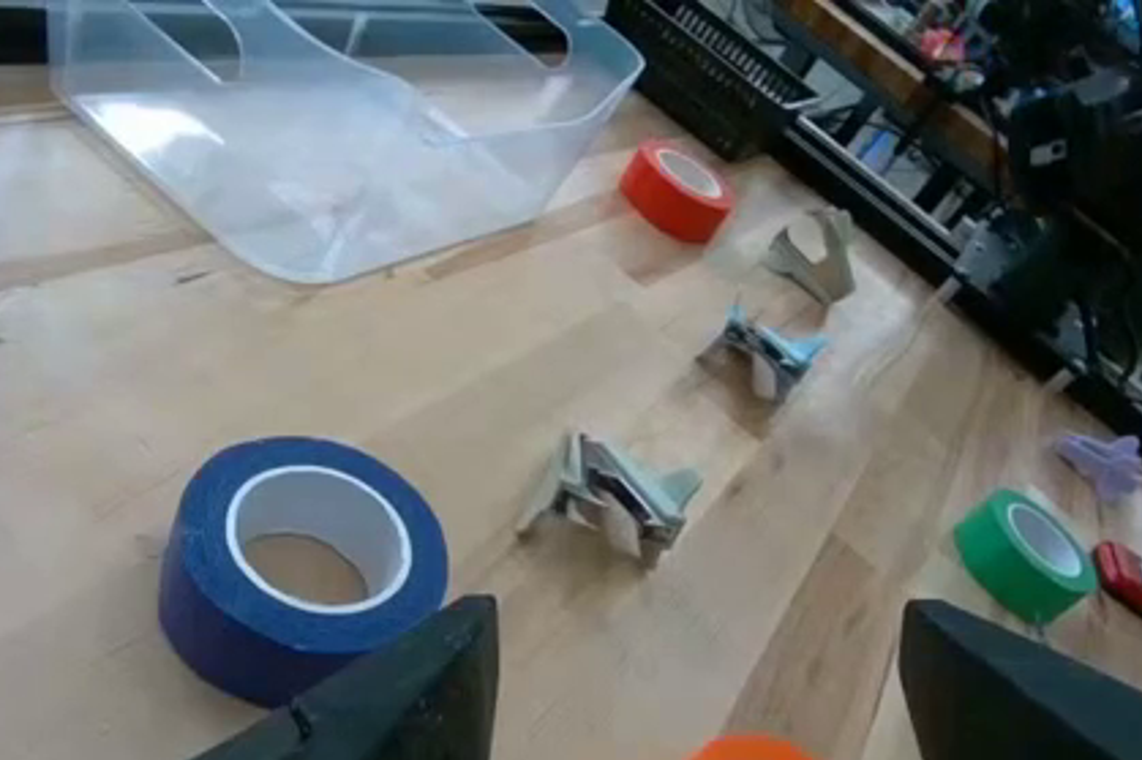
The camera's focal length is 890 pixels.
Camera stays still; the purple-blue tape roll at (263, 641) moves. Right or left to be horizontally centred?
Right.
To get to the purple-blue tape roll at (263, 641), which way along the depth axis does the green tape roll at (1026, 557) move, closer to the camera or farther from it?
Closer.
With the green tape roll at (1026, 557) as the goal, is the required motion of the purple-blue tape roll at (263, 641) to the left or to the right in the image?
Right.
